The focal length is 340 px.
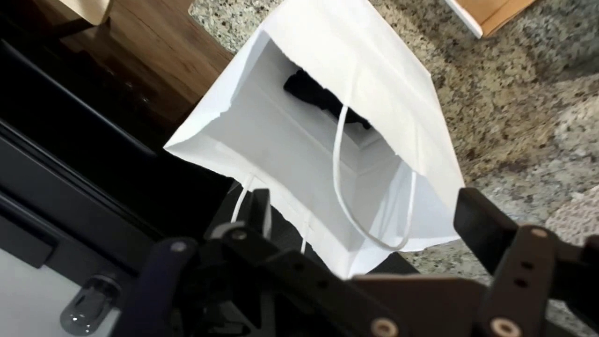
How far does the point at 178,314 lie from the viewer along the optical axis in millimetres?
84

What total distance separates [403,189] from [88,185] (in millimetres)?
1070

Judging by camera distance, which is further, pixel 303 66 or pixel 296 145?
pixel 296 145

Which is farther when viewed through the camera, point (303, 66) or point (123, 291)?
point (123, 291)

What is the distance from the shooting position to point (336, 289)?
8.3cm

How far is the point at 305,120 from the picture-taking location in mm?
486

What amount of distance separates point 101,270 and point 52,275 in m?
0.25

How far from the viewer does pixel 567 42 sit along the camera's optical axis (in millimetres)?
486

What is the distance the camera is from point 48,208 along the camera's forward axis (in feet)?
3.71

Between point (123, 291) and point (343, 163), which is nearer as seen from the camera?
point (343, 163)

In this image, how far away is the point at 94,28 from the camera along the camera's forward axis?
1586 millimetres

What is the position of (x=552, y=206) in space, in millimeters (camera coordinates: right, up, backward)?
(368, -54, -505)

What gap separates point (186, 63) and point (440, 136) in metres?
1.45

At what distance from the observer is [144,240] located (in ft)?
3.74

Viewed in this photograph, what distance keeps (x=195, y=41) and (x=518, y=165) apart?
1387 mm

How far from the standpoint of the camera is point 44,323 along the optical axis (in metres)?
1.20

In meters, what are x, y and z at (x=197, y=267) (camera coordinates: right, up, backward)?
(-0.033, -0.031, -0.108)

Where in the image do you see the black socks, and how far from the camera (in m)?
(313, 91), 0.519 m
